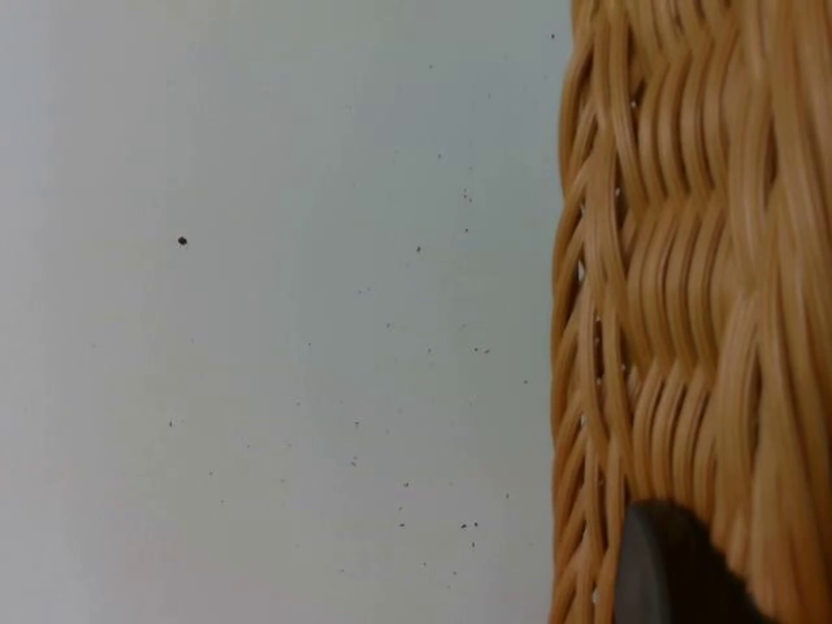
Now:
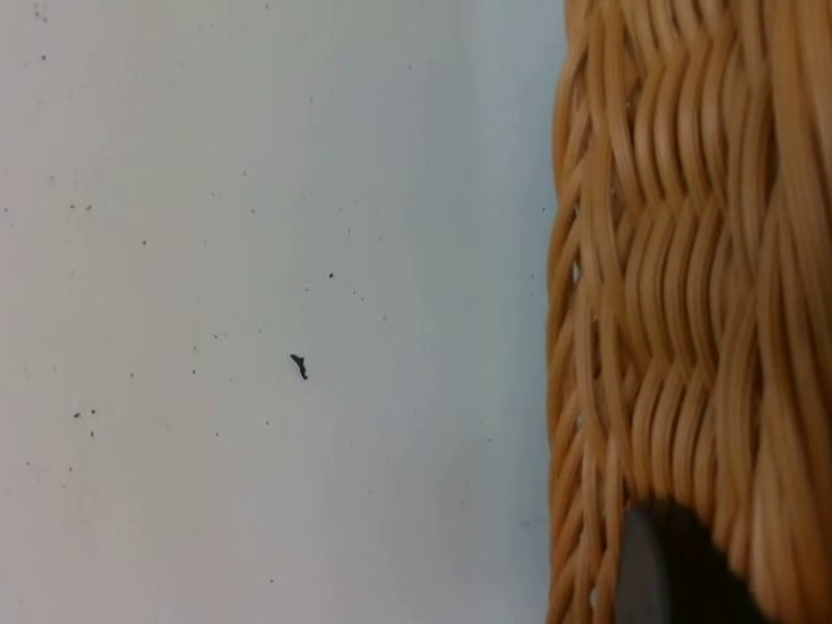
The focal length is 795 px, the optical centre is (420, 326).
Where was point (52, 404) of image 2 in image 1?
[447, 514]
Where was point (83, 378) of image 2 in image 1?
[472, 494]
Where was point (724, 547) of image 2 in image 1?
on the gripper
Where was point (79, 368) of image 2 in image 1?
[470, 485]
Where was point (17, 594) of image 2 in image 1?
out of view
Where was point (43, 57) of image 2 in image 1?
[467, 228]
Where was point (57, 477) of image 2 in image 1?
[445, 579]
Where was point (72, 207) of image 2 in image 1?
[476, 349]
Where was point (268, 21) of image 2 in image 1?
hidden
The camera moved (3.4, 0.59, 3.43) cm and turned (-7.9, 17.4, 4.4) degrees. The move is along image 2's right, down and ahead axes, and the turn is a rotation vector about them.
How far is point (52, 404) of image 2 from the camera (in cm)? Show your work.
Match in image 1: (447, 514)
Lens distortion: small
Corrected for the turn = (447, 514) rotated by (7.9, -17.4, -4.4) degrees = (213, 412)
Disparity in x = 213 - 52 = 161 px
Pixels from centre = 213 - 420 = -207 px
Depth = (focal length * move right - pixels from centre * move ahead) / disparity = (795 * 3.4 - (-207) * 3.43) / 161 = (2703 - (-710.01)) / 161 = 3413.01 / 161 = 21.2 cm
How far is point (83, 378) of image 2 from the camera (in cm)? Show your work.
Match in image 1: (472, 494)
Lens distortion: small
Corrected for the turn = (472, 494) rotated by (7.9, -17.4, -4.4) degrees = (237, 389)
Disparity in x = 237 - 83 = 154 px
Pixels from centre = 237 - 420 = -183 px
Depth = (focal length * move right - pixels from centre * move ahead) / disparity = (795 * 3.4 - (-183) * 3.43) / 154 = (2703 - (-627.69)) / 154 = 3330.69 / 154 = 21.6 cm
